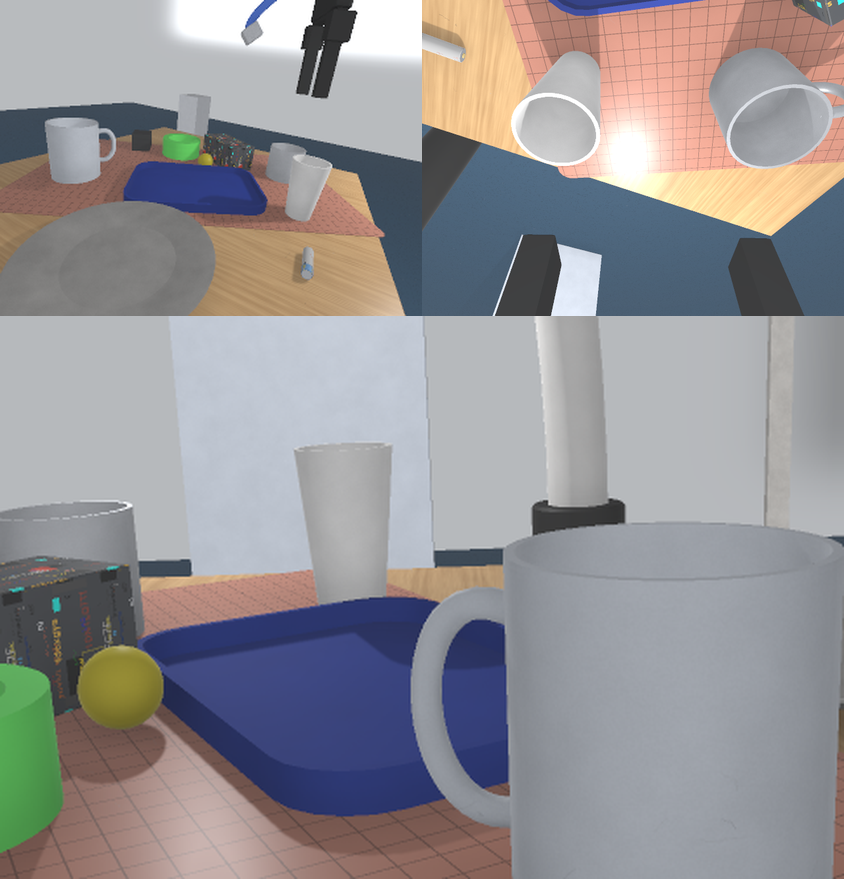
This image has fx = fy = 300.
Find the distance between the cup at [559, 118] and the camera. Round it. 11 in.
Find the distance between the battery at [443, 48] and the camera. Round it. 11 in.
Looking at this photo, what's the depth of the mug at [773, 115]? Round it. 13 in.
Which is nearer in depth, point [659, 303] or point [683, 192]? Point [683, 192].
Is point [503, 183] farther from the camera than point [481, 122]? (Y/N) Y.
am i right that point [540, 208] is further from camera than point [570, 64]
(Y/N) Y.
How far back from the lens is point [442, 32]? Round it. 11 in.
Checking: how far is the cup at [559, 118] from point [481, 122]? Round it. 5 in.
